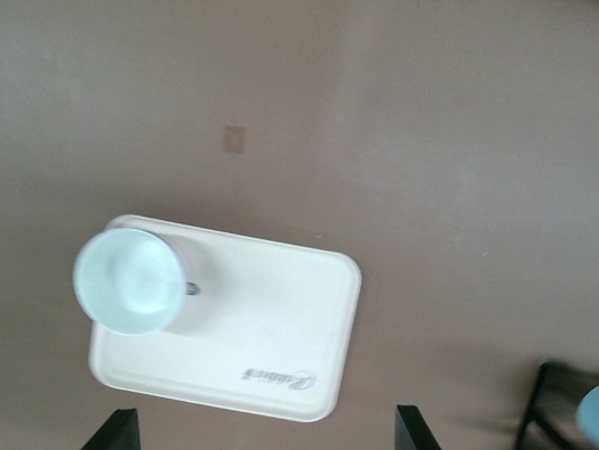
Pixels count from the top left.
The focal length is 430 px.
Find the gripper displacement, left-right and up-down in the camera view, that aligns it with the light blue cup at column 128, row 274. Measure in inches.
7.3 in to the left, 0.2 in up
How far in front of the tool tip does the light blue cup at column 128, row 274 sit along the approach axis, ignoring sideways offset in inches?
13.4 in
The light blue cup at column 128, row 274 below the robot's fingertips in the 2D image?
no
